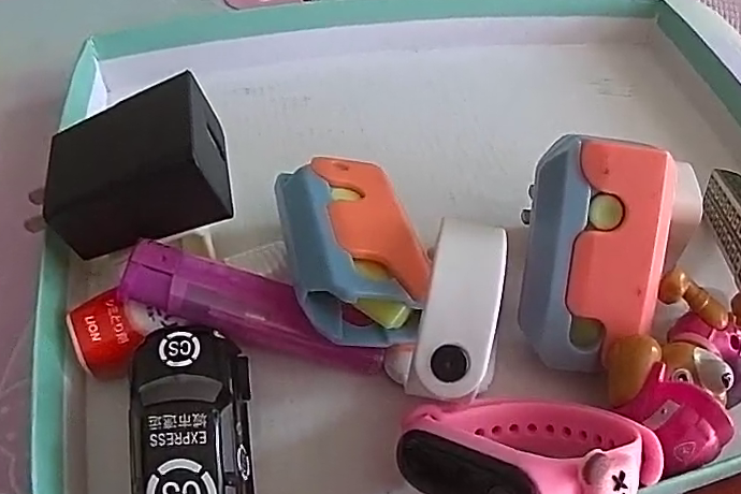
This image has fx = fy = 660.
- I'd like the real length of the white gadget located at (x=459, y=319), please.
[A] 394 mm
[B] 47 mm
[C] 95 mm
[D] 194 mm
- B
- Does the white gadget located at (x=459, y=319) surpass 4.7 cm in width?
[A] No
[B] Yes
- A
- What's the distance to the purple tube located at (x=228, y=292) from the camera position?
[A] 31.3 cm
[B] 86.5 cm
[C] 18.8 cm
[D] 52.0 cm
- C
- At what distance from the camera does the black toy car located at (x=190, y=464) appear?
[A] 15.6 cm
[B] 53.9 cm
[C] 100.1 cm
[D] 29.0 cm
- A
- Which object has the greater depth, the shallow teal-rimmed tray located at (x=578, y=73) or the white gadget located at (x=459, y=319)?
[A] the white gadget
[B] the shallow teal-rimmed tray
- B
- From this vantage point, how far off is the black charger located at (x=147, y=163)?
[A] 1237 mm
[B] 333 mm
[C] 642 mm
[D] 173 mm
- D
